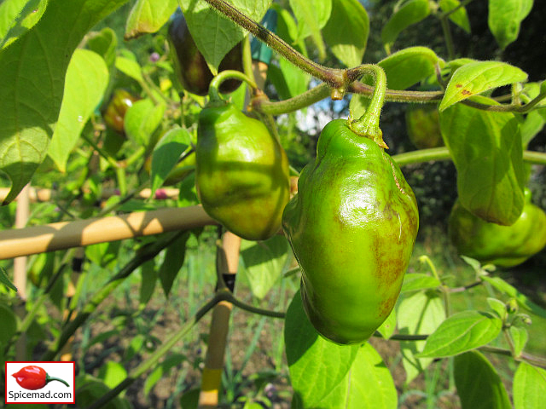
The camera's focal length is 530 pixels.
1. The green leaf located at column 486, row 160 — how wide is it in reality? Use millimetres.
26
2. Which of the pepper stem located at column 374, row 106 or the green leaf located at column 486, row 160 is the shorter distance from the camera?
pepper stem
